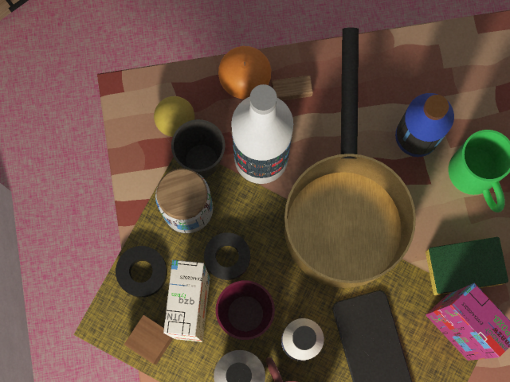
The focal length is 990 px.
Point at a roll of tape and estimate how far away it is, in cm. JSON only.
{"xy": [127, 265], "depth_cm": 135.3}
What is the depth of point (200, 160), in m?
1.40
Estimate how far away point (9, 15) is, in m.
2.19
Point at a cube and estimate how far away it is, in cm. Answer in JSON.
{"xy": [148, 340], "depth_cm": 130.7}
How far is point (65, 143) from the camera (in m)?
2.13
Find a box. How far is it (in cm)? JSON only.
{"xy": [472, 323], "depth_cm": 118.2}
